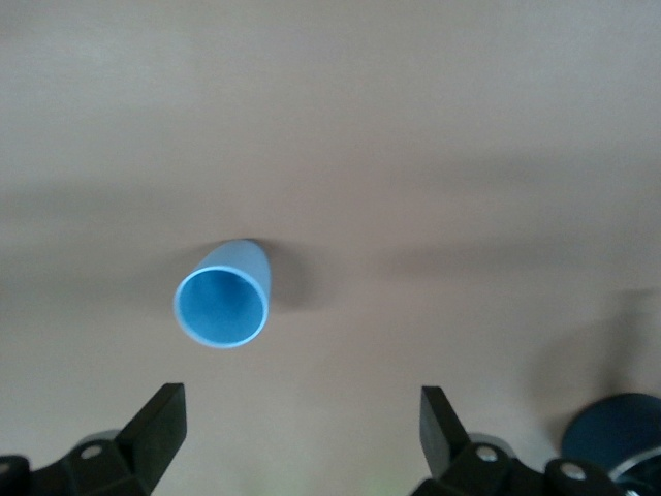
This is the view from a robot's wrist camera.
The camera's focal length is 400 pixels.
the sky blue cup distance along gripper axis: 250 mm
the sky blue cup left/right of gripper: left
